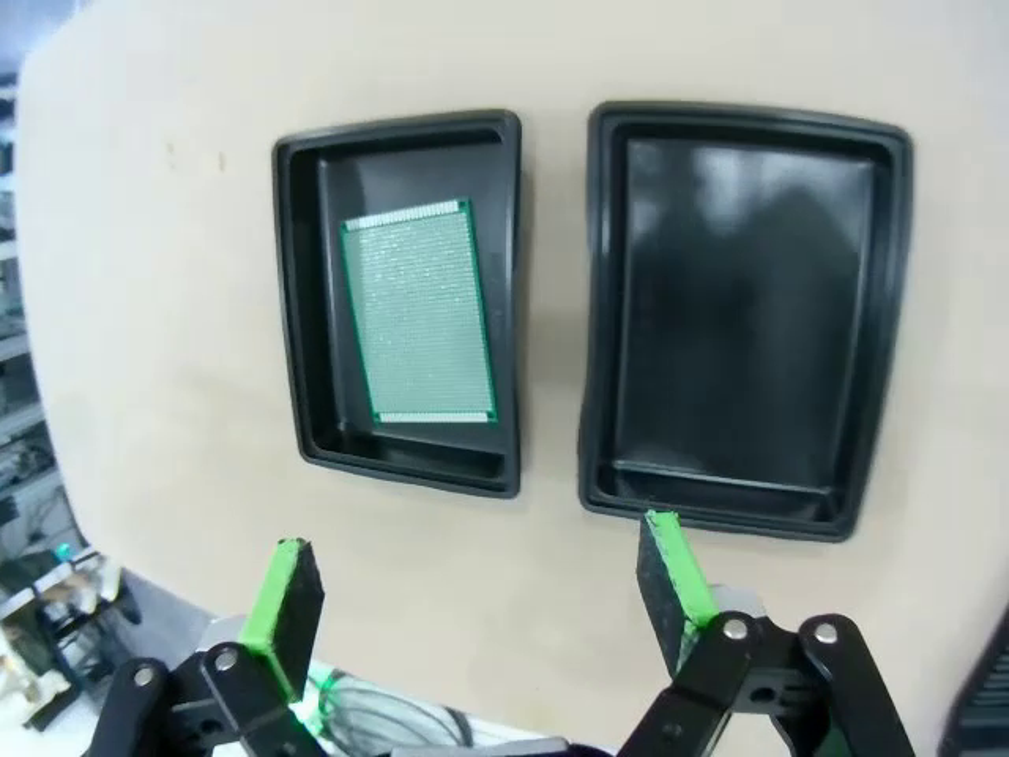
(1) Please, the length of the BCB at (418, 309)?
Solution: 121 mm
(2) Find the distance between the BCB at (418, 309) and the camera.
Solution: 306 mm
